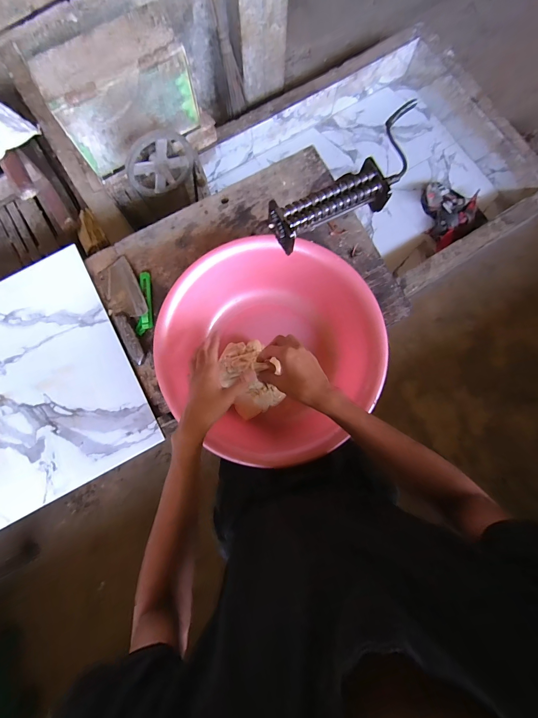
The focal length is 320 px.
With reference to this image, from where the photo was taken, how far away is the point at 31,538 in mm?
1422

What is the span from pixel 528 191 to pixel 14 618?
10.190 ft

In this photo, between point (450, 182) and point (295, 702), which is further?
point (450, 182)

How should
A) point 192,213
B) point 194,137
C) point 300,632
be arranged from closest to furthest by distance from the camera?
point 300,632 < point 192,213 < point 194,137

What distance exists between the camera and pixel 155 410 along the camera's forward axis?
26.51 inches

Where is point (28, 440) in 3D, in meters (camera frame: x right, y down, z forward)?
(-0.498, 0.170, 0.655)

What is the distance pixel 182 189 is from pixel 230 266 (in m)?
0.647

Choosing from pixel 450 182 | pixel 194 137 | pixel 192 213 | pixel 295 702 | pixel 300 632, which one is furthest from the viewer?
pixel 450 182

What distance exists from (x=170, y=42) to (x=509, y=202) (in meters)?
1.747

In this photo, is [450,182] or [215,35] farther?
[450,182]

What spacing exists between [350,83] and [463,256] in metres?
1.090

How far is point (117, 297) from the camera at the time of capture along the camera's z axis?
2.311 ft

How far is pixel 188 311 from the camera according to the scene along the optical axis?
1.992 ft

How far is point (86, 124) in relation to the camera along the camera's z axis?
0.800 metres

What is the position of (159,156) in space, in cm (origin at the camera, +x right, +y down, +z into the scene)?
(-30.7, -56.9, 88.7)

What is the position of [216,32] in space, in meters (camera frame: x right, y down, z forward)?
(-0.237, -1.484, 1.435)

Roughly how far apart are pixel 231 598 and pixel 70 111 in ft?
3.393

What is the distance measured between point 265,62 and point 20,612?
281.9cm

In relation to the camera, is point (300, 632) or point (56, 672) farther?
point (56, 672)

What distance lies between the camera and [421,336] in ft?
5.386

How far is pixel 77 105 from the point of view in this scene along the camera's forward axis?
75.1cm

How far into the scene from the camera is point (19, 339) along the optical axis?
2.267 ft

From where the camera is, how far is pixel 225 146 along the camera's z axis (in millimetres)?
1538
